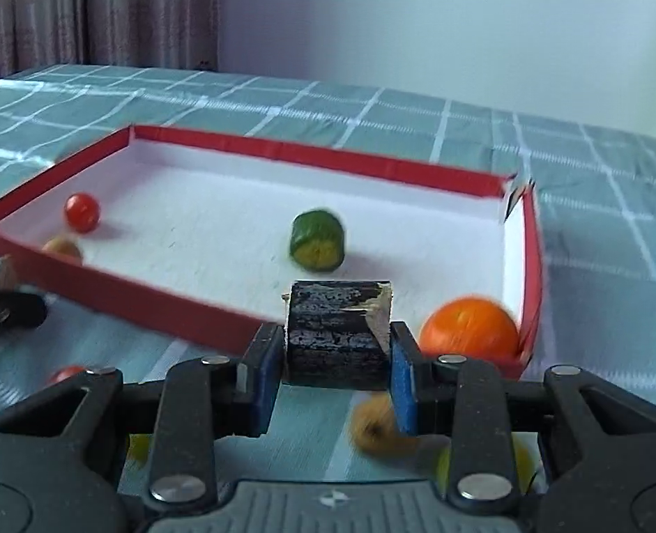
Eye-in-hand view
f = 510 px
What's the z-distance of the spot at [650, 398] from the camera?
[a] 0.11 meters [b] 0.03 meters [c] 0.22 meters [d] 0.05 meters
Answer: [c] 0.22 meters
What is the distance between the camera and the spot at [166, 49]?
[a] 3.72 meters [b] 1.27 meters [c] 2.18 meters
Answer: [b] 1.27 meters
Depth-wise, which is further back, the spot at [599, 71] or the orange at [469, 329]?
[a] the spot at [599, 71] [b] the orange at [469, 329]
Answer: [a] the spot at [599, 71]
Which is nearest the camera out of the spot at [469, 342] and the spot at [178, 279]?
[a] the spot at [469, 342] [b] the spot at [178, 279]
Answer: [a] the spot at [469, 342]
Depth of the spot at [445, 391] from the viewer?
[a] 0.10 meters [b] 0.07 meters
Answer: [a] 0.10 meters
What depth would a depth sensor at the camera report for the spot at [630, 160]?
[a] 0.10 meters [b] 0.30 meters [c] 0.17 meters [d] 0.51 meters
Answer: [d] 0.51 meters
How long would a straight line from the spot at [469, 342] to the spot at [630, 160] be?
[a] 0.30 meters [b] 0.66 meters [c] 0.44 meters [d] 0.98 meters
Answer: [c] 0.44 meters
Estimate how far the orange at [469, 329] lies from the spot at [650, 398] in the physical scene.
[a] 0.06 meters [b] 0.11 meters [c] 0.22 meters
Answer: [b] 0.11 meters
